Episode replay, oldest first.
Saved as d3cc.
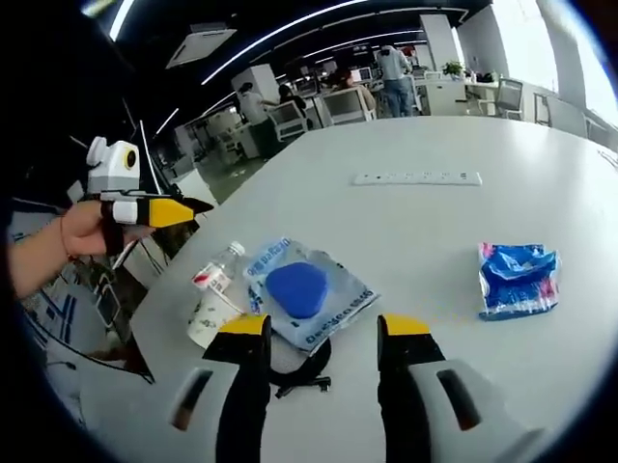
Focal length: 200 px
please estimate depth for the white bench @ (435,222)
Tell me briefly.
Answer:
Roughly 0.293 meters.
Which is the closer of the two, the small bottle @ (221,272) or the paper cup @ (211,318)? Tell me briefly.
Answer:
The paper cup, I think.
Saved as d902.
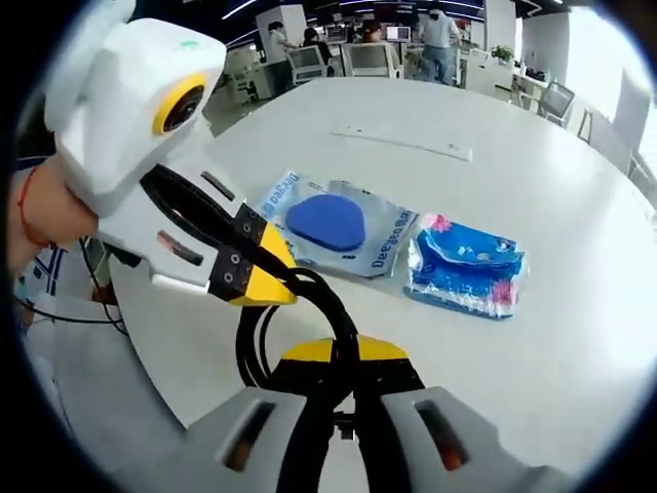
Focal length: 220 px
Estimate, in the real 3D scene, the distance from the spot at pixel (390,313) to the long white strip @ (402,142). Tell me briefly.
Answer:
Best guess: 0.330 meters.
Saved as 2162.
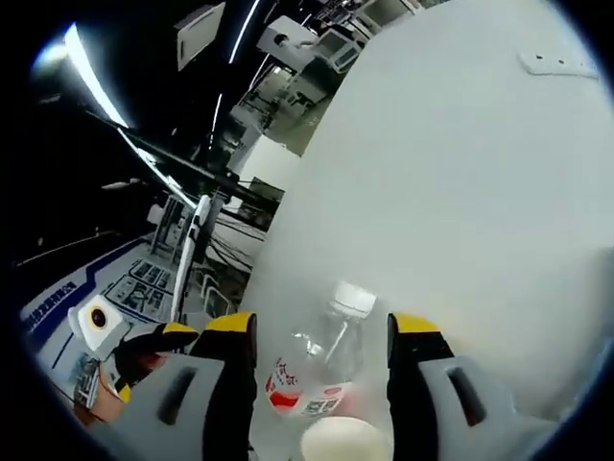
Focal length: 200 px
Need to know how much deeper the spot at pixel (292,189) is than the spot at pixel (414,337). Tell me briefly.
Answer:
The spot at pixel (292,189) is farther by 0.341 meters.
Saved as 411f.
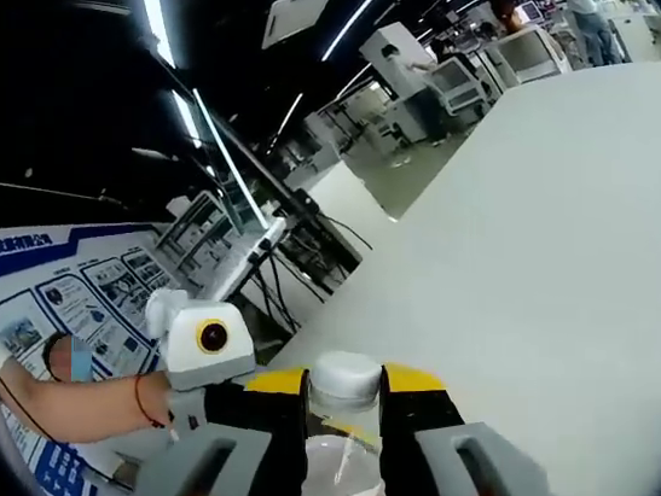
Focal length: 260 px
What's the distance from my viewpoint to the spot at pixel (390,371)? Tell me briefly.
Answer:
Around 0.098 meters.
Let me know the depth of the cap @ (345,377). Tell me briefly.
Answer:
About 0.097 meters from the camera.
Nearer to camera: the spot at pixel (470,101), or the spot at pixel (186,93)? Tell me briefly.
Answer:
The spot at pixel (186,93) is in front.
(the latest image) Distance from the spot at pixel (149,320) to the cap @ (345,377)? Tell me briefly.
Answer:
Somewhere around 0.157 meters.
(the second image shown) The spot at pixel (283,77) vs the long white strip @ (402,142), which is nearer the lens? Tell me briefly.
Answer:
The long white strip @ (402,142) is nearer the lens.
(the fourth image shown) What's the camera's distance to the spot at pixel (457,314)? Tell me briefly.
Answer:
Approximately 0.218 meters.
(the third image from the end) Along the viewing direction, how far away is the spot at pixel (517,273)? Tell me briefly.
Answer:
It's about 0.173 meters away.
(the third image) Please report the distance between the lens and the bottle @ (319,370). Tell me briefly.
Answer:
Around 0.111 meters.
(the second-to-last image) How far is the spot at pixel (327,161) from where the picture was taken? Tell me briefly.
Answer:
Roughly 0.334 meters from the viewpoint.
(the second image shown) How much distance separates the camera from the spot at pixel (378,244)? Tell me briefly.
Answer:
That's 0.240 meters.
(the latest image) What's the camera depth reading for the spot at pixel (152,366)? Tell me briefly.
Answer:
It's about 1.707 meters away.
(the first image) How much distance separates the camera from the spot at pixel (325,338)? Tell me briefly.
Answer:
0.168 meters, roughly.
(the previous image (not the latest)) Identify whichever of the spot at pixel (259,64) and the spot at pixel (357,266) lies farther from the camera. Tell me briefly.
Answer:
The farther one is the spot at pixel (259,64).
